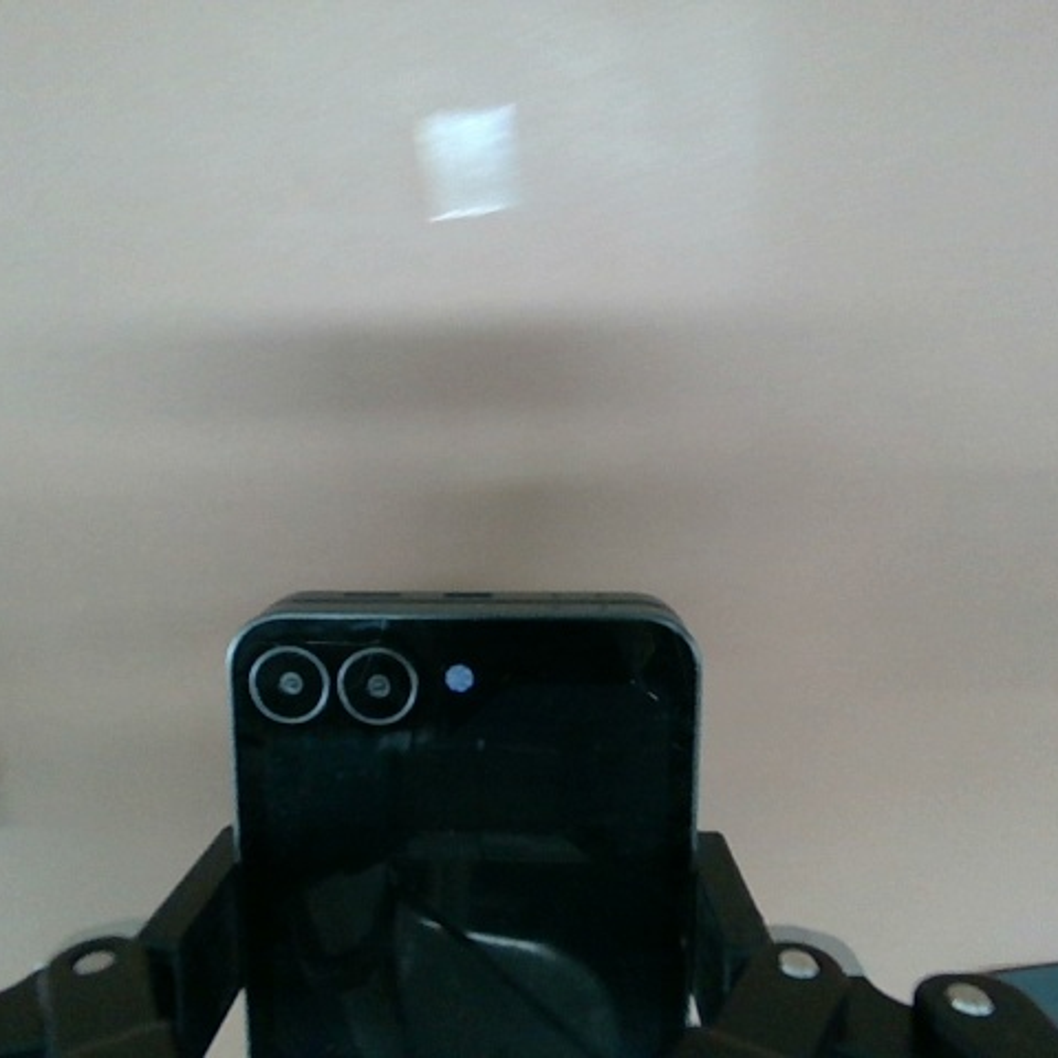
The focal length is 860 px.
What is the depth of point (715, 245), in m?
0.277
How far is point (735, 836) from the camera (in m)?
0.357
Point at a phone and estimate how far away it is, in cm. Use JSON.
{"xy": [468, 761], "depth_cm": 13.0}
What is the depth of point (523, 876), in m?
0.132
